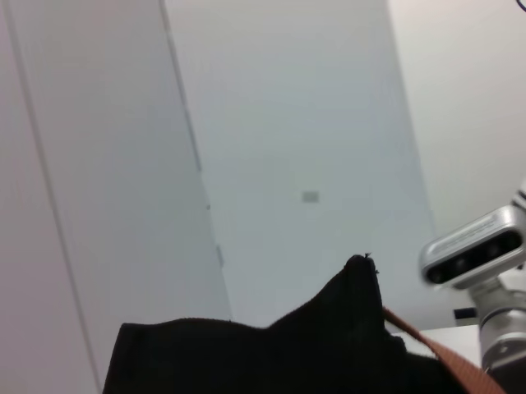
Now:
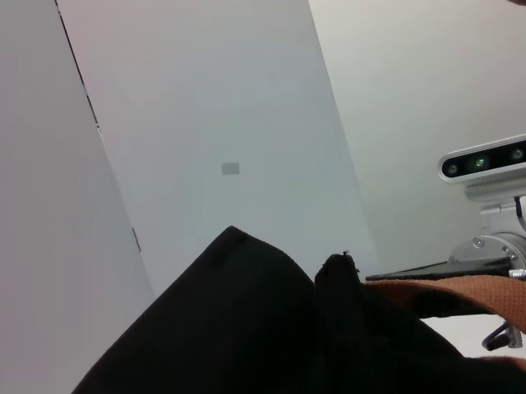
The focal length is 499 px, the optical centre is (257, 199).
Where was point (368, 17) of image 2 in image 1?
[452, 64]
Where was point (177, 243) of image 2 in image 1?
[256, 262]
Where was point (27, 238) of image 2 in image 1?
[135, 247]
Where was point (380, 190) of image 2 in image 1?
[455, 227]
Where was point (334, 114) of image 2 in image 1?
[413, 153]
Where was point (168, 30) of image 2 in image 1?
[264, 71]
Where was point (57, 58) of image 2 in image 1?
[168, 93]
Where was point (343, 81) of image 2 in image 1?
[423, 123]
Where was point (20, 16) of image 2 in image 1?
[141, 58]
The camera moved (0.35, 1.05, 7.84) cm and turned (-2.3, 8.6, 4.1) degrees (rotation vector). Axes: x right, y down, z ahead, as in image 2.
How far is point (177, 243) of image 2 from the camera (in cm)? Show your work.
In image 1: (256, 262)
Lens distortion: small
With the camera's turn undone = (256, 262) rotated by (2.3, -8.6, -4.1) degrees = (185, 245)
Parallax in x = 185 − 177 = 8 px, too small to triangulate
Estimated depth ≈ 92.6 cm
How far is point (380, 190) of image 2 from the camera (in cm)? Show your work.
In image 1: (455, 227)
Lens distortion: small
With the camera's turn undone = (455, 227) rotated by (2.3, -8.6, -4.1) degrees = (373, 195)
Parallax in x = 373 − 380 = -7 px, too small to triangulate
Estimated depth ≈ 88.0 cm
